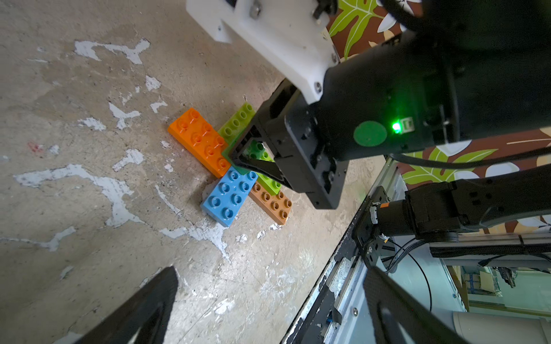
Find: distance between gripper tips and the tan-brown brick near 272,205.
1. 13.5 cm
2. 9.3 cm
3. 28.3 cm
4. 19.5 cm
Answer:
1
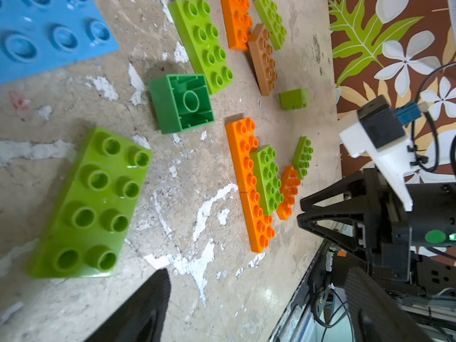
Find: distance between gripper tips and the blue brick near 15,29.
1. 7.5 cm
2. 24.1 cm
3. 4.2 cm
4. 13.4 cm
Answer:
4
